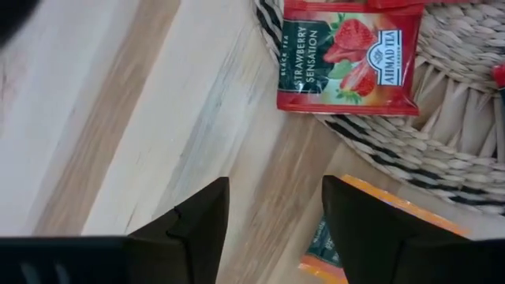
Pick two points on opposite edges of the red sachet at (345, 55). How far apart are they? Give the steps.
True span ≈ 7.2 cm
Opposite edges: (280, 54), (415, 58)
Apparent span = sqrt((415 - 280)^2 + (58 - 54)^2) = 135 px
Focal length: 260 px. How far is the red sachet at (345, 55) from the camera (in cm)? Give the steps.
Distance = focal length * true span / apparent span = 260 * 7.2 / 135 = 13.9 cm
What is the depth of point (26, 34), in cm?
17.5
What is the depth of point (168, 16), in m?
0.163
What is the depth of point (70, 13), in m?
0.171
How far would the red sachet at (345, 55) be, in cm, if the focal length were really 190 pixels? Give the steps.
Distance = focal length * true span / apparent span = 190 * 7.2 / 135 = 10.1 cm
